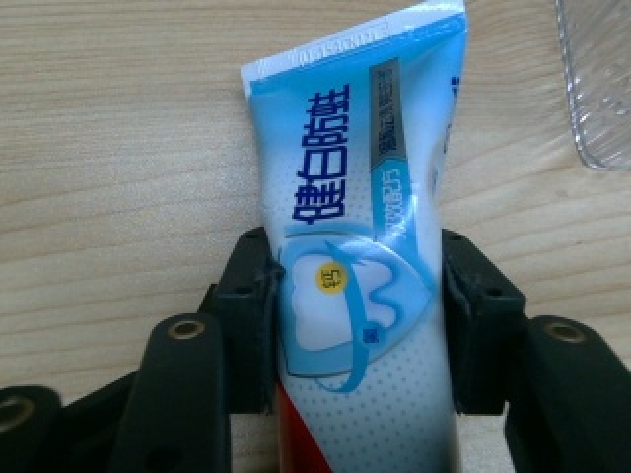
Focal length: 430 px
Input: What distance separates point column 379, row 144 from the camera? Answer in a sentence.
Output: From the look of it, point column 379, row 144 is 0.093 metres from the camera.
Input: Can you see a toothpaste tube? (yes/no)
Output: Yes.
Input: What's the as-the-crow-flies distance from point column 42, row 292 to point column 353, row 60? Answer in a sentence.
Output: The segment joining point column 42, row 292 and point column 353, row 60 has a length of 0.098 metres.
